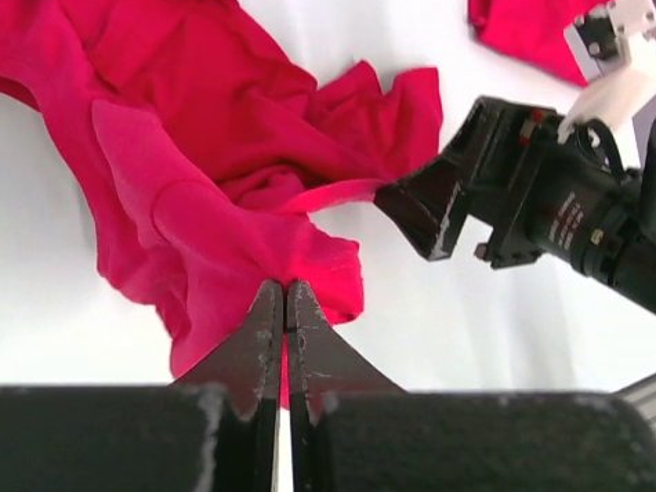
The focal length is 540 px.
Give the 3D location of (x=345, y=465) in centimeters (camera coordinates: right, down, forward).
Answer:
(0.1, 1.4, 3.4)

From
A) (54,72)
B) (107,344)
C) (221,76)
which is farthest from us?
(221,76)

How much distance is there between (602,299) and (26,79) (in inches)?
26.99

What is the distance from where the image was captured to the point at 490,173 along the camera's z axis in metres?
0.313

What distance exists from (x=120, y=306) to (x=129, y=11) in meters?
0.241

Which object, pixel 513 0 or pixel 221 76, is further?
pixel 513 0

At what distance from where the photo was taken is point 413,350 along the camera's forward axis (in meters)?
0.567

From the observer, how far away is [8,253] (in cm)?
39.4

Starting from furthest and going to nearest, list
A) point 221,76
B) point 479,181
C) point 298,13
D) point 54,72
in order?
point 298,13, point 221,76, point 54,72, point 479,181

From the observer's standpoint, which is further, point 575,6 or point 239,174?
point 575,6

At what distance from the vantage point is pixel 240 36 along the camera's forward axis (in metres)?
0.472

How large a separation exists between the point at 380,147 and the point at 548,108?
234 millimetres

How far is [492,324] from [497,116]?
0.370 meters

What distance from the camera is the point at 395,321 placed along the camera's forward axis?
0.558 metres

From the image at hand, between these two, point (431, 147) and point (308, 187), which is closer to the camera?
point (308, 187)

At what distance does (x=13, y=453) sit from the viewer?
0.031 metres

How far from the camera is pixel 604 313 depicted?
0.708 meters

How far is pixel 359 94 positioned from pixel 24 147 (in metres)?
0.307

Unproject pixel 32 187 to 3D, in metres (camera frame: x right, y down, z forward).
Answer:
(-0.230, -0.045, 0.402)

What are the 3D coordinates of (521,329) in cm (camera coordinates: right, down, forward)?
(22.2, 9.6, 64.0)

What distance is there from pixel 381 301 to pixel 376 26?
11.25 inches

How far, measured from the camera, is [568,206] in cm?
30.6

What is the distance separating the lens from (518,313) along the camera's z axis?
25.13 inches
